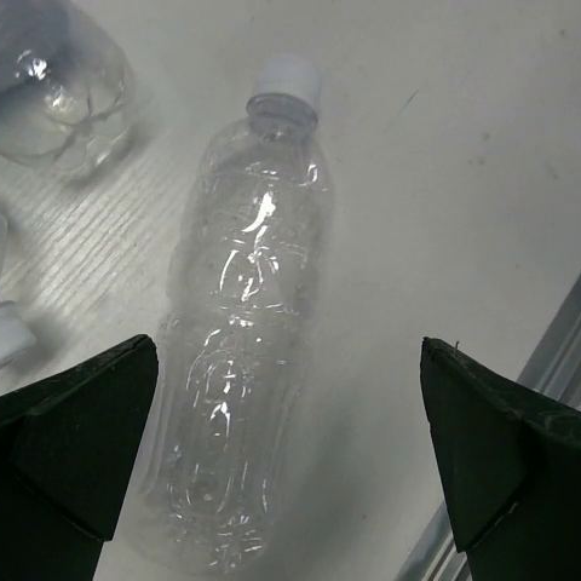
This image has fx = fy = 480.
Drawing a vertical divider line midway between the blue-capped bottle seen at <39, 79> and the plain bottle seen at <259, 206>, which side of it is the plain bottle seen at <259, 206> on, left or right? right
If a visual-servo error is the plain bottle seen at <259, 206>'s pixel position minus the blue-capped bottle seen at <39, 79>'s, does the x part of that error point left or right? right
